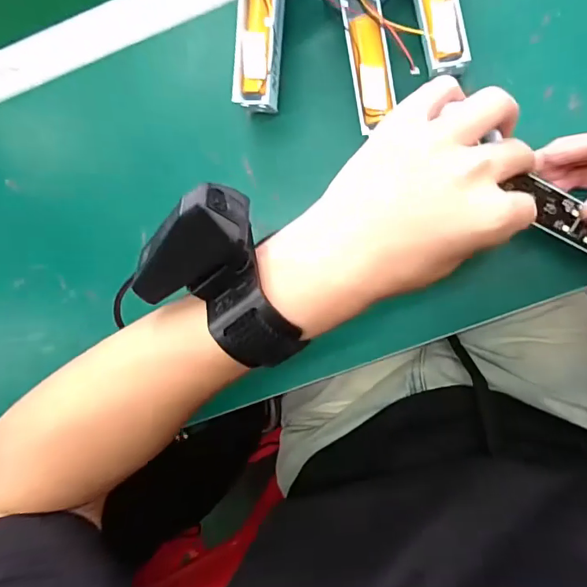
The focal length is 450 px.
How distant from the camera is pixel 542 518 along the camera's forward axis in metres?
0.311

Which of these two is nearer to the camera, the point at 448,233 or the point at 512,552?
the point at 448,233

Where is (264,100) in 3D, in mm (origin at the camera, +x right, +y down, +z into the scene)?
(-18, -136, 304)

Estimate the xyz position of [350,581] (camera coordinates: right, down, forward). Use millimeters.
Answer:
(36, 159, 270)

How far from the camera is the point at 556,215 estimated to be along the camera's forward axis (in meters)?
0.254

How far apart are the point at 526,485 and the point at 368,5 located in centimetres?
37.6

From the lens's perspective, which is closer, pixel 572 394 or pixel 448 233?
pixel 448 233

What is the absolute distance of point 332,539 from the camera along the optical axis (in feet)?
1.058

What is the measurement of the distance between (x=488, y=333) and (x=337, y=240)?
0.997 ft

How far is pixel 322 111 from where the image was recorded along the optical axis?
33.9cm

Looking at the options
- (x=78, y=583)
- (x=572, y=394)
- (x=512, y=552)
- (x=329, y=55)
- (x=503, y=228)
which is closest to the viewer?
(x=503, y=228)

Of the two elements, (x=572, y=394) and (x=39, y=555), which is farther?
(x=572, y=394)

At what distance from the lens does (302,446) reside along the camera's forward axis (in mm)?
499

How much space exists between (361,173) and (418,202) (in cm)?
3.6

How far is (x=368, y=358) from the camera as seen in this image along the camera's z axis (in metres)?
0.359

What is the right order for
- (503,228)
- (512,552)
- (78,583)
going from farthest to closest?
(512,552), (78,583), (503,228)

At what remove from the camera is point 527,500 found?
1.093 ft

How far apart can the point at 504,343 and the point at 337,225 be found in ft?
1.016

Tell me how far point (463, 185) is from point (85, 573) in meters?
0.260

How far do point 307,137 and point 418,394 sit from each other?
0.895ft

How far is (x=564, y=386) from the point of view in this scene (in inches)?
16.41

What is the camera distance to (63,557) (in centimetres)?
25.6

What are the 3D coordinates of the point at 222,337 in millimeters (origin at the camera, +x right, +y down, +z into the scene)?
(-31, 19, 222)
